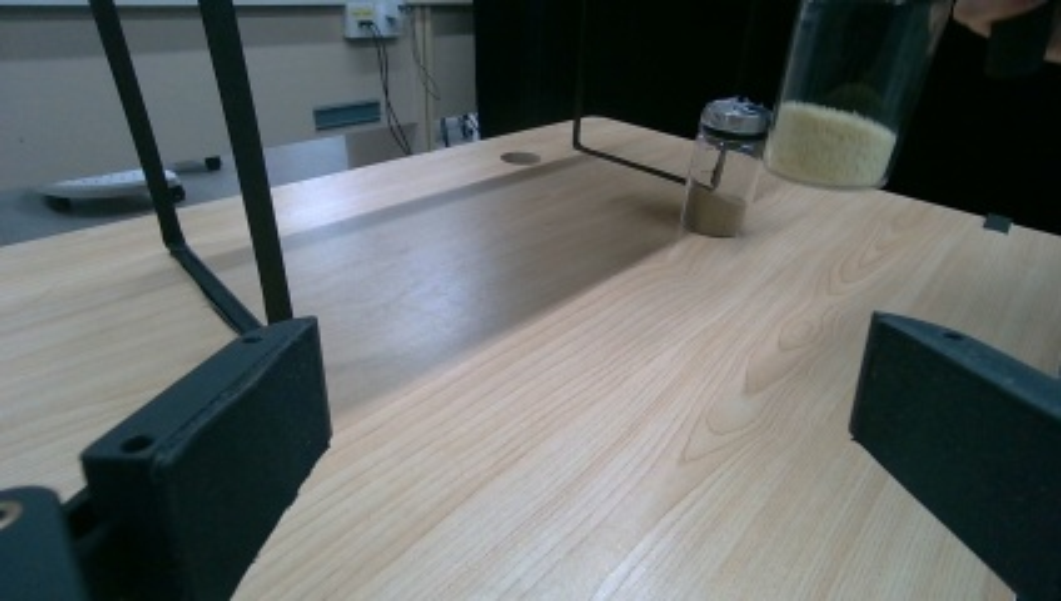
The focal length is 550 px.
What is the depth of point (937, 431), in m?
0.08
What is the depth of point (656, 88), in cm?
145.8
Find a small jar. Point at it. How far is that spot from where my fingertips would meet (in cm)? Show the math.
Where the fingertips would meet: at (577, 338), depth ≈ 11.4 cm
Small jar: at (734, 118), depth ≈ 45.7 cm
Ahead = object depth - fingertip depth = 45.7 - 11.4 = 34.3 cm
Right of the fingertips ≈ 16.2 cm
Down from the fingertips ≈ -16.2 cm
Total distance = sqrt(ahead^2 + right^2 + down^2) = sqrt(34.3^2 + 16.2^2 + (-16.2)^2) = 41.2 cm
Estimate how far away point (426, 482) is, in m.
0.26
